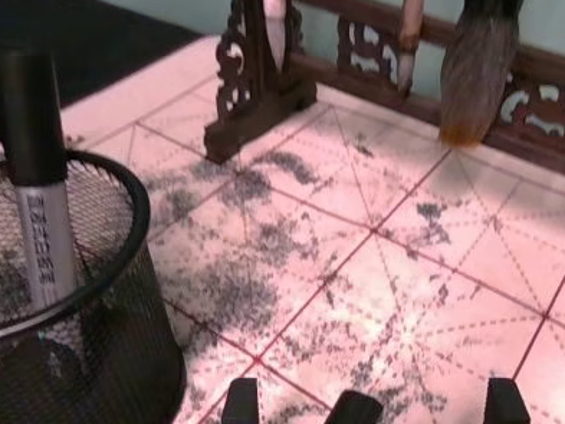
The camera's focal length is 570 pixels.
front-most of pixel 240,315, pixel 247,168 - Pixel 240,315
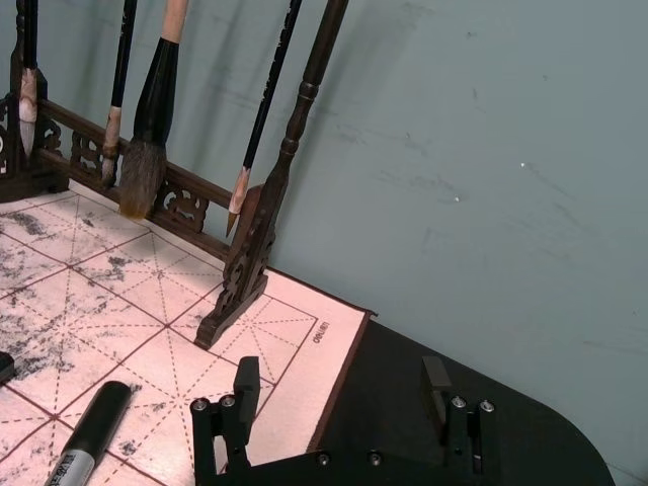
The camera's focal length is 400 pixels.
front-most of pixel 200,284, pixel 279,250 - Pixel 200,284
